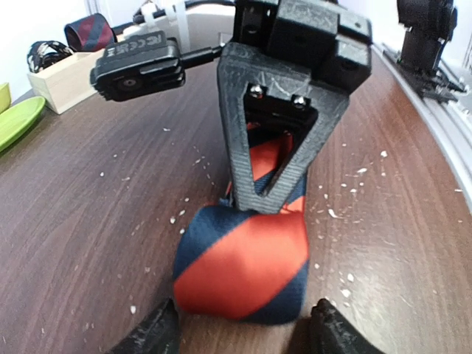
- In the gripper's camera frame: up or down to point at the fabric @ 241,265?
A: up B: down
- A
